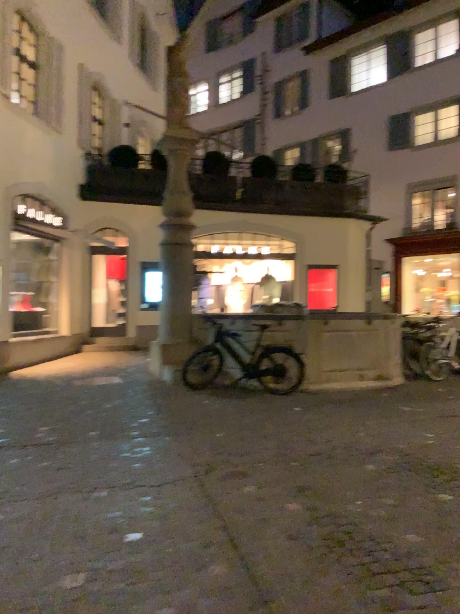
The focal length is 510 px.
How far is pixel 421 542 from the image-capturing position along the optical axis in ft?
9.09

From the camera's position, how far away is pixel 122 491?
11.4ft

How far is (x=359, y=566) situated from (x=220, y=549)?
2.31ft

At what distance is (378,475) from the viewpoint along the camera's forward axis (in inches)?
151

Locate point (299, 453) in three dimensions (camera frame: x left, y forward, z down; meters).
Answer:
(-0.61, 4.43, 1.33)

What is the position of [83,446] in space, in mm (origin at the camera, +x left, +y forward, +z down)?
(1309, 4598, 1314)

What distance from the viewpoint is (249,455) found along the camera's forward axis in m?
4.36

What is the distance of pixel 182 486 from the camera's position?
3578 mm

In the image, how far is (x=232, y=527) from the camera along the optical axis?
9.57ft

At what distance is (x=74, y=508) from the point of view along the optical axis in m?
3.20

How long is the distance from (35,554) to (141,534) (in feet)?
1.79

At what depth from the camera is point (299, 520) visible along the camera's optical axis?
3.03 metres

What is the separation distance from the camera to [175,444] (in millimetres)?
4695

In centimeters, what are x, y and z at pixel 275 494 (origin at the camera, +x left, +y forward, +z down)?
(-31, 345, 131)
